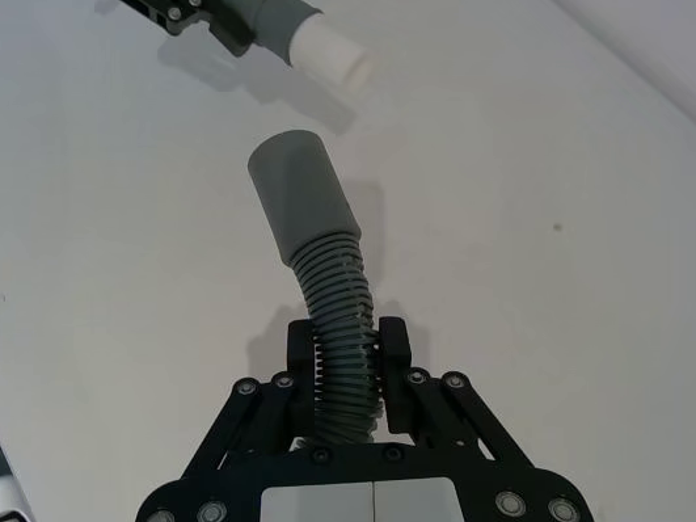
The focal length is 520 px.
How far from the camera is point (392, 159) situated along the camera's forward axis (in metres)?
0.320

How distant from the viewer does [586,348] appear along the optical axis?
27.7 cm

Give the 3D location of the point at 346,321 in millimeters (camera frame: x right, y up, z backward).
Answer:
(-1, -19, -162)

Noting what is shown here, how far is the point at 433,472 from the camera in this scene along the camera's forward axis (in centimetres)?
10.9

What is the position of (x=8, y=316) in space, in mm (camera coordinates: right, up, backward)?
(-180, -29, -263)

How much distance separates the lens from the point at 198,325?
271 mm

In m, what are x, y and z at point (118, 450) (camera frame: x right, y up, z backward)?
(-0.111, -0.092, -0.240)

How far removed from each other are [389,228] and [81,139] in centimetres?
19.5

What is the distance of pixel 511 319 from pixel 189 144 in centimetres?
21.5

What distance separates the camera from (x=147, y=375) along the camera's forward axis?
0.259 m

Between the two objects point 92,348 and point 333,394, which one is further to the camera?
point 92,348

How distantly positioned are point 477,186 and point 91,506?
267 millimetres

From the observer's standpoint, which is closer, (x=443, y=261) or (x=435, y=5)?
(x=443, y=261)

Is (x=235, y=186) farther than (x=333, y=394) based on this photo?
Yes

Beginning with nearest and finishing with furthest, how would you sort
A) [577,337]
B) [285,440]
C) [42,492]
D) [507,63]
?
[285,440]
[42,492]
[577,337]
[507,63]

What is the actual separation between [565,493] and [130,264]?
0.806 feet

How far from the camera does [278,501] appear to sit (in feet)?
0.332

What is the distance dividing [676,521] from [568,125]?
231mm

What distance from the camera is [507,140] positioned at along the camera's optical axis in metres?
0.330

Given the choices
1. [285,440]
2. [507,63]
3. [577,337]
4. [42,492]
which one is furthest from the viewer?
[507,63]

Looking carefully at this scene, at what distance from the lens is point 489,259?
29.6 centimetres

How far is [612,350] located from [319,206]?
19.7 centimetres

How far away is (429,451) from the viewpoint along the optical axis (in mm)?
115
